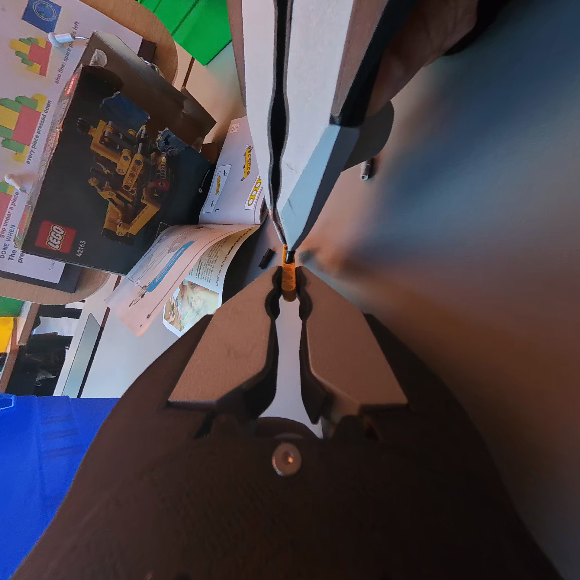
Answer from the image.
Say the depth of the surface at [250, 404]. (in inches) approx. 2.8 in
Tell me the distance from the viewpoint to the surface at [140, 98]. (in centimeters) approx. 22.2 cm
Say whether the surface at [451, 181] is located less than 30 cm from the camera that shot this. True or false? true
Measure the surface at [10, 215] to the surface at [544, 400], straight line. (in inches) approx. 15.8 in
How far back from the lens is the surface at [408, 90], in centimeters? approx. 14.3 cm
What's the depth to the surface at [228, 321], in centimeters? approx. 9.1 cm
